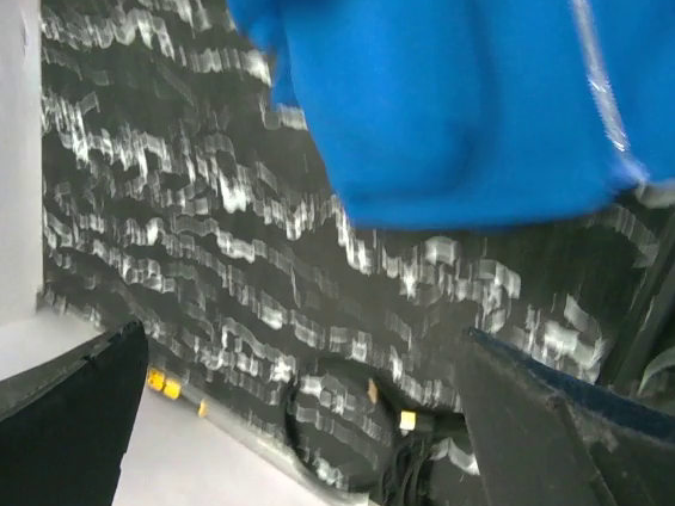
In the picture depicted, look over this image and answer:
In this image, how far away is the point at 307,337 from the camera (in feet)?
1.65

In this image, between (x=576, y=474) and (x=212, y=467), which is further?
(x=212, y=467)

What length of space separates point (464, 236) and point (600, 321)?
11.1 cm

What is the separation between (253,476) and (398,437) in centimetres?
22.2

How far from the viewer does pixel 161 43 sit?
1.668ft

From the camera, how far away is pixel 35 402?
0.273 ft

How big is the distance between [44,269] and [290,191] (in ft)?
1.53

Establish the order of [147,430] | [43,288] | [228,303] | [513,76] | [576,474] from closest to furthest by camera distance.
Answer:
1. [576,474]
2. [513,76]
3. [228,303]
4. [147,430]
5. [43,288]

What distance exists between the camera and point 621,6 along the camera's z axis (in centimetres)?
23.5

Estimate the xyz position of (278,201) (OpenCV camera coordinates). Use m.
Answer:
(-0.055, -0.048, 0.482)

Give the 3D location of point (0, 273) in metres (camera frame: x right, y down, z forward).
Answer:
(-0.494, 0.030, 0.722)

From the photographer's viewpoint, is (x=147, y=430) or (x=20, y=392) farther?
(x=147, y=430)

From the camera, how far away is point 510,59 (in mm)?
264

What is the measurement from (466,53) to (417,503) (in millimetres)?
387

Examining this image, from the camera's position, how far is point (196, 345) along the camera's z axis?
0.59 meters

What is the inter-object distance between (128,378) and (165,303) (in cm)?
49.8

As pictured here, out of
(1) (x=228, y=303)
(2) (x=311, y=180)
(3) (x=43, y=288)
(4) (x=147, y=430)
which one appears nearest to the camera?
(2) (x=311, y=180)

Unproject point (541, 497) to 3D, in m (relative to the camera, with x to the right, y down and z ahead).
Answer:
(0.037, 0.044, 0.094)

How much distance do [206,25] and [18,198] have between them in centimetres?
42.7

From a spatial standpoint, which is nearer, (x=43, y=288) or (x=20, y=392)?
(x=20, y=392)

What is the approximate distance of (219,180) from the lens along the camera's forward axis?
51.4 centimetres

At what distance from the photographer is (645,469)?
6.6 cm

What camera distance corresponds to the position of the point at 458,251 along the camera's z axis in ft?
1.33
